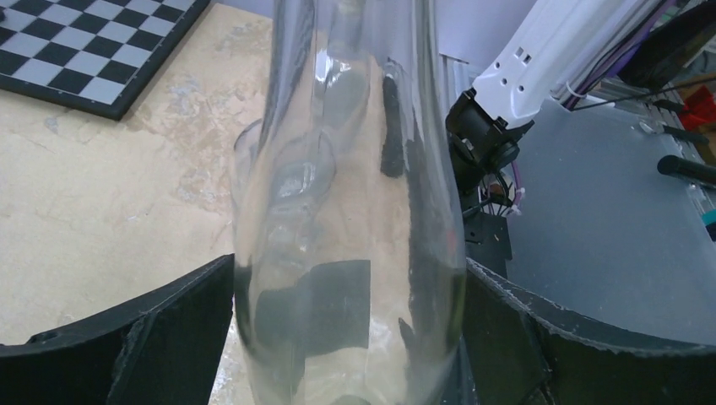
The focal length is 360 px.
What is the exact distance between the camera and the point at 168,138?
0.444 metres

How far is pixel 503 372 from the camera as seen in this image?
0.326 ft

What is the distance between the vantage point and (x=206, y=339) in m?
0.116

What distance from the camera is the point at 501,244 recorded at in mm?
477

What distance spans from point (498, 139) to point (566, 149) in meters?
0.317

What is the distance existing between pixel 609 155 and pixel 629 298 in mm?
284

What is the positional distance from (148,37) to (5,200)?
10.76 inches

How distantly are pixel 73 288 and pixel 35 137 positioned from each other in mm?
193

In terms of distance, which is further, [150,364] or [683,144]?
[683,144]

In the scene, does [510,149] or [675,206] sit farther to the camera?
[675,206]

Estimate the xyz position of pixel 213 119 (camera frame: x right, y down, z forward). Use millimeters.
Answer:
(-199, -114, 478)

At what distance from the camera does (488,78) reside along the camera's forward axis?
38.6 centimetres

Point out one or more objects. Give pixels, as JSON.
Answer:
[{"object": "bottle", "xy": [346, 211]}]

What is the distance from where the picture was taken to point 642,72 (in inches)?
32.82

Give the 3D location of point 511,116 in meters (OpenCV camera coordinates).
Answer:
(0.150, -0.091, 0.367)

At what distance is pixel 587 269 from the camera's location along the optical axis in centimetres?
49.3

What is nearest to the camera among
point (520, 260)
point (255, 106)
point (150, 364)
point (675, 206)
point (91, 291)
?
point (150, 364)

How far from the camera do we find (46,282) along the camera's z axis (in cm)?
32.9
